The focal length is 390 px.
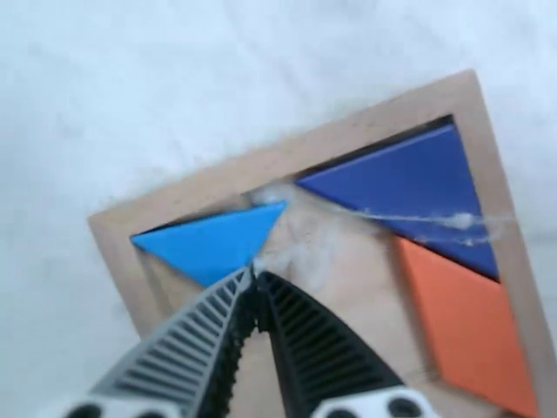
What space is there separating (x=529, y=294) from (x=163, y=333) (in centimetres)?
10.5

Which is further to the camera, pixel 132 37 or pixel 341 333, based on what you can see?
pixel 132 37

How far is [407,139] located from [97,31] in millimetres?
97

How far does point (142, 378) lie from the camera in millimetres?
83

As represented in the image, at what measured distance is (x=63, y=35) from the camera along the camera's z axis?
0.12m

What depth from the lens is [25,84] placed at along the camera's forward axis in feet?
0.39

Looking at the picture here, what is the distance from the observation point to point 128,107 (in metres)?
0.12

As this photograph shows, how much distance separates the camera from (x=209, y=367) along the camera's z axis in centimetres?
8.6

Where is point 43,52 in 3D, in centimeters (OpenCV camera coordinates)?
(-7.1, -4.7, 11.8)

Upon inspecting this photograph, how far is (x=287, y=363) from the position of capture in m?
0.09

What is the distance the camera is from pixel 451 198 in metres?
0.12

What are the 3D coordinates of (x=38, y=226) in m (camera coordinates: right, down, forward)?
(-0.077, 0.006, 0.126)

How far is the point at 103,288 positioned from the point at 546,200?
142 mm

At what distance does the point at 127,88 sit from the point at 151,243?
0.155 feet

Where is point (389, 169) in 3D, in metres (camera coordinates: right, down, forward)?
(0.032, -0.012, 0.114)

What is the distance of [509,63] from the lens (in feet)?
0.38

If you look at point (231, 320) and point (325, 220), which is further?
point (325, 220)

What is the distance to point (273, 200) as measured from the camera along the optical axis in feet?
0.40

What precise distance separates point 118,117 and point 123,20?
0.092 feet

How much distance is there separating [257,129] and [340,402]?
78 mm

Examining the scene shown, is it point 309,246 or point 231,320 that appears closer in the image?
point 231,320
